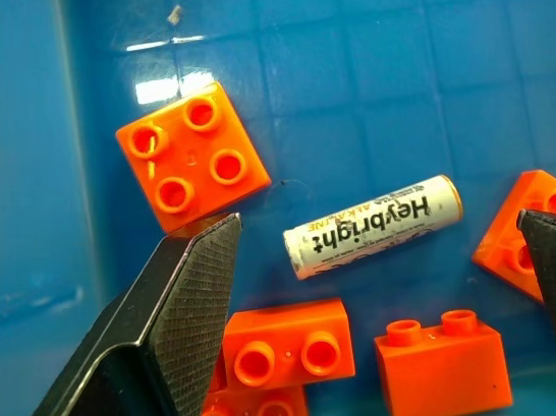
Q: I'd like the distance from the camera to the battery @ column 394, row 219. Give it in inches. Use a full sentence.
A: From the viewpoint of this photo, the battery @ column 394, row 219 is 4.5 in away.
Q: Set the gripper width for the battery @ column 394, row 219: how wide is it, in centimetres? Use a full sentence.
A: The width of the battery @ column 394, row 219 is 1.4 cm.
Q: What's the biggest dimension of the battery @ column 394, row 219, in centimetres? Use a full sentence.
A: The longest measurement of the battery @ column 394, row 219 is around 5.1 cm.
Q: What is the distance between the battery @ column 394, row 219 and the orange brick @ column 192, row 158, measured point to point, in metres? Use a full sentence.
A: Between the battery @ column 394, row 219 and the orange brick @ column 192, row 158, the distance is 0.059 m.
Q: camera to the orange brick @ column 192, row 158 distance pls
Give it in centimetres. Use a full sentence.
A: Relative to the camera, the orange brick @ column 192, row 158 sits at a depth of 11.0 cm.
